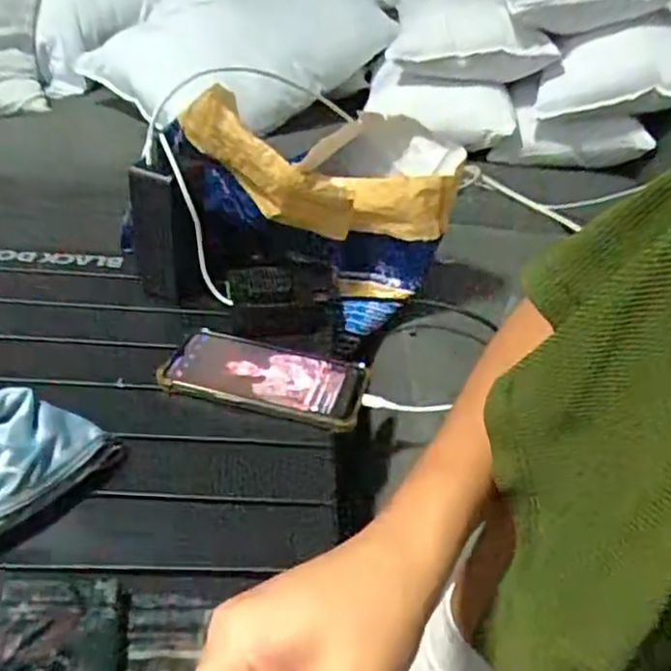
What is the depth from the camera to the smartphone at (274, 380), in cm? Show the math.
Edge pixels: (160, 367), (358, 413)
Real size across the view ≈ 17.0 cm
Size in the image = √((358 - 160)² + (413 - 367)²) = 203 px
Focal length ≈ 690 px
Depth = focal length · real size / size in the image = 690 · 17.0 / 203 = 57.8 cm
